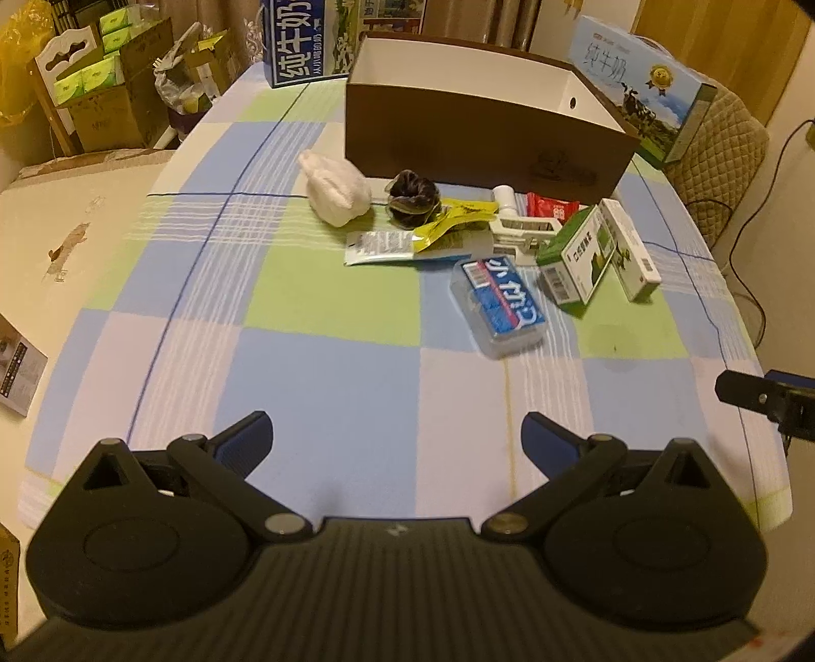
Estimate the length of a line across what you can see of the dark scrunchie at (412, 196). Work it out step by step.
True size ≈ 5.5 cm
Opposite edges: (387, 209), (437, 187)
Size in the image = sqrt((437 - 387)^2 + (209 - 187)^2) = 55 px
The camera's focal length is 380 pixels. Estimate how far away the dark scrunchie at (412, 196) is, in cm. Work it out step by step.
Distance from the camera = focal length * true size / size in the image = 380 * 5.5 / 55 = 38.0 cm
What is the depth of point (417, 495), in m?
0.24
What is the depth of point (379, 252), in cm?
34.8
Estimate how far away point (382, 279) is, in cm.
34.0
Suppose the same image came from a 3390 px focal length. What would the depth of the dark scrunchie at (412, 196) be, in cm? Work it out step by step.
Distance from the camera = focal length * true size / size in the image = 3390 * 5.5 / 55 = 339.0 cm
